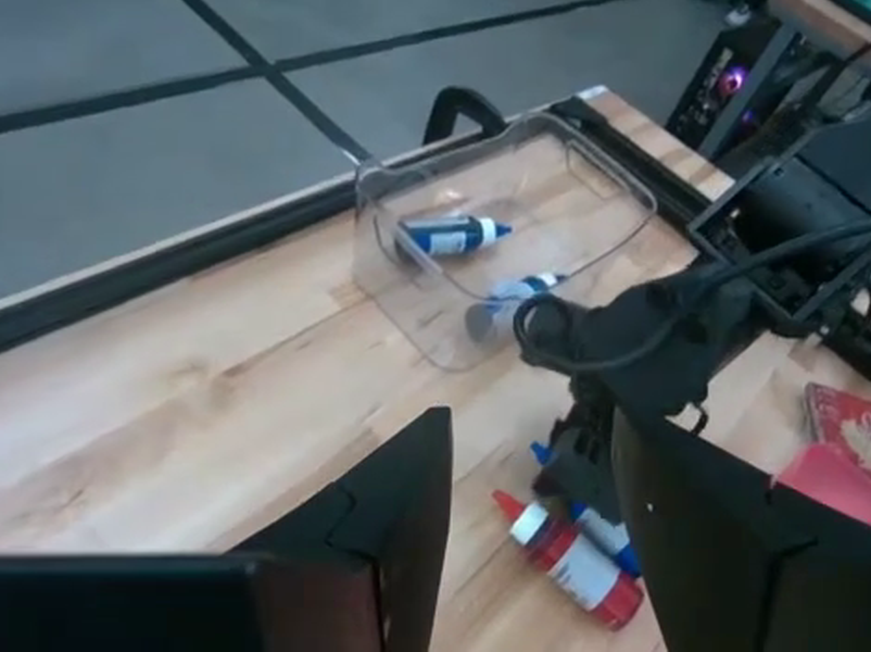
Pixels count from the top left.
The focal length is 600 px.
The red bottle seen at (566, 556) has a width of 33 millimetres.
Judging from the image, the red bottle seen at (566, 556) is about 123 millimetres long.
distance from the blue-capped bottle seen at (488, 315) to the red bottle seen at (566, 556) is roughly 198 millimetres
